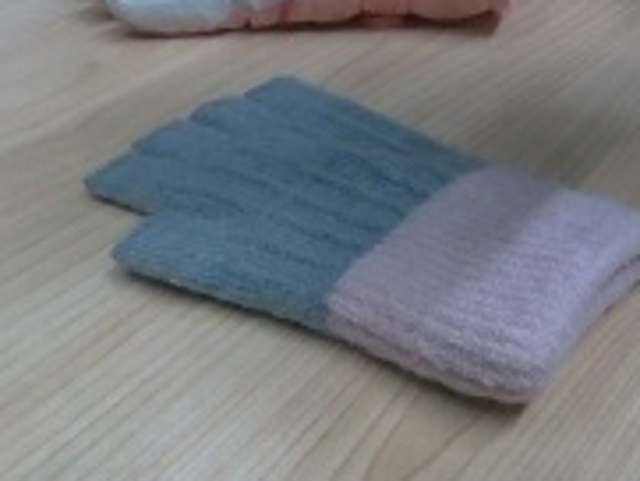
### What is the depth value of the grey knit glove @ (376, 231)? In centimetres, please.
Approximately 20.5 cm

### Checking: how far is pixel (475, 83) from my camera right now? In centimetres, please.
Approximately 31.7 cm

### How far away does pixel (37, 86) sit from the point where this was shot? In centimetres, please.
Approximately 32.0 cm

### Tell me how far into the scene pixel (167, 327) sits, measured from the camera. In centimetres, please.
Approximately 19.5 cm

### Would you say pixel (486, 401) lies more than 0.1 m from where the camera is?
Yes

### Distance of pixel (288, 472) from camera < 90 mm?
No

